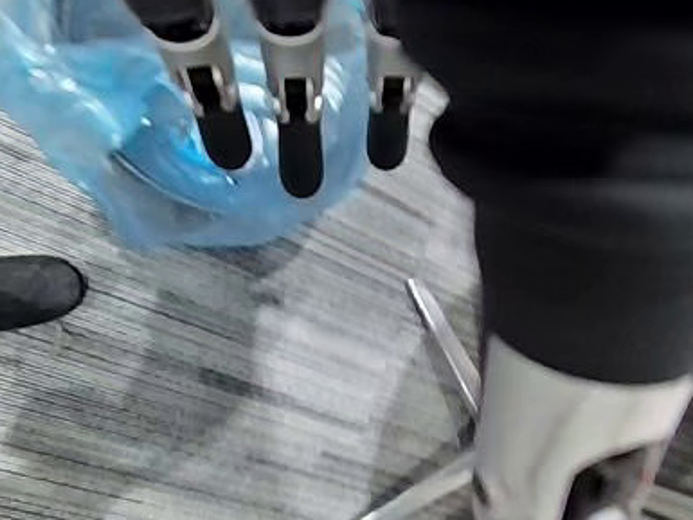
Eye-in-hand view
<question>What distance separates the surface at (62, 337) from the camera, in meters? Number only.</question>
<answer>0.524</answer>
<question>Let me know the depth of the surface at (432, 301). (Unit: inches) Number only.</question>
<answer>26.4</answer>
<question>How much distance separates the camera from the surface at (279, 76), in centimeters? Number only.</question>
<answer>14.2</answer>
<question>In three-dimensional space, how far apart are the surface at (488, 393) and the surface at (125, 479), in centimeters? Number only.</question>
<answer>55.9</answer>
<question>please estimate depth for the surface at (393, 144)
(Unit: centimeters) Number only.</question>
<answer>16.2</answer>
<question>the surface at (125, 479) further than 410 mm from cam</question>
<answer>yes</answer>
